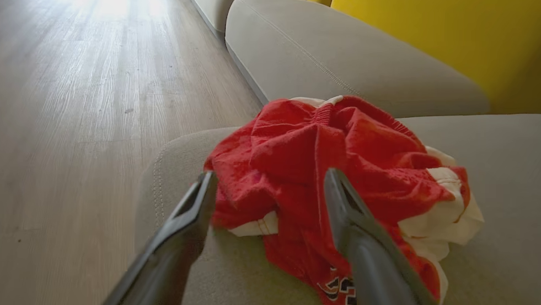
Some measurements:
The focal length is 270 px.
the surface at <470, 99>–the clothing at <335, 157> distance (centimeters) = 75.0
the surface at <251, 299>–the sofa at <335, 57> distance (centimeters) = 65.0
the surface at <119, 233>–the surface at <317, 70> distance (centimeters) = 61.0
